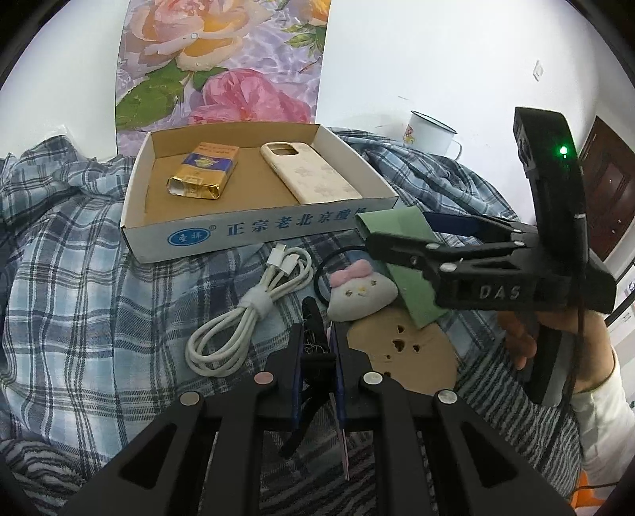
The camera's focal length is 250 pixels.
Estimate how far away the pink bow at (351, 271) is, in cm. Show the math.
Real span ≈ 2.9 cm
Endpoints: (329, 280), (370, 265)
Span in the image = √((370 - 329)² + (280 - 265)²) = 44 px
Distance = focal length · real span / span in the image = 250 · 2.9 / 44 = 16.5 cm
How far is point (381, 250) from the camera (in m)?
0.146
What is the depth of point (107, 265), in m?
0.146
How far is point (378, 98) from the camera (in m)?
0.406
